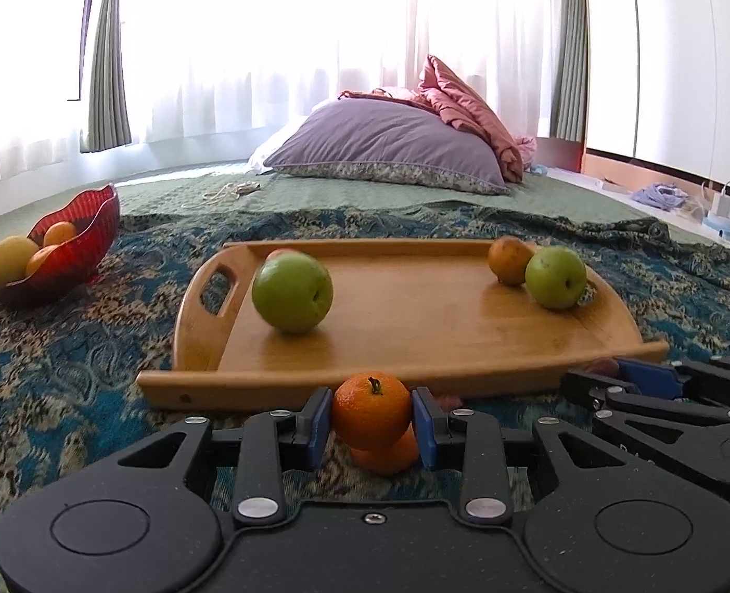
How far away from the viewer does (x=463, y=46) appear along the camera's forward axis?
1463 mm

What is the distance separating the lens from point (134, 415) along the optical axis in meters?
0.20

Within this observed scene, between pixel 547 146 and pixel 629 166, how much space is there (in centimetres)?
51.7

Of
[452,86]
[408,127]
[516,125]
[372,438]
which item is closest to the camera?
[372,438]

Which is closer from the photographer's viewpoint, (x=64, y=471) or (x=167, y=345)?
(x=64, y=471)

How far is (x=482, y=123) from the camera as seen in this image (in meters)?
1.04

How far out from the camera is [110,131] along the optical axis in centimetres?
128.1

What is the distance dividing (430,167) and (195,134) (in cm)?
115.7

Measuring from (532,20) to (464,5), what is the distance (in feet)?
1.16

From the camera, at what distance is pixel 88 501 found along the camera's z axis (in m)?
0.05

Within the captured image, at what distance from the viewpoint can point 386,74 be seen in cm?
148.2

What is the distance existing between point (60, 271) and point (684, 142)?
1.61 metres

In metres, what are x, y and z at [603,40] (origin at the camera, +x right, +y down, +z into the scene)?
(1.037, -1.134, 1.183)

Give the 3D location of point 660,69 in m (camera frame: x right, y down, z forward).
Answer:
(1.065, -0.831, 0.914)

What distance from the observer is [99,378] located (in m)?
0.23

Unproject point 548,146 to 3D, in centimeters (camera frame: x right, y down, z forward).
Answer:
(90.2, -74.6, 166.6)

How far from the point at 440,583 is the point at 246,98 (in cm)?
176.8

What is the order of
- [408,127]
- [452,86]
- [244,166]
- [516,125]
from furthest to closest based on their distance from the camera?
[516,125] → [244,166] → [452,86] → [408,127]

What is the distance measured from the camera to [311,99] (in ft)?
4.97

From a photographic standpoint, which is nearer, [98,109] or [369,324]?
[369,324]

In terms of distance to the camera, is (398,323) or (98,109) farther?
(98,109)

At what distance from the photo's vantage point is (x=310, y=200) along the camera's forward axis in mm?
746

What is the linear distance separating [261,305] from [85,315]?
0.20 metres
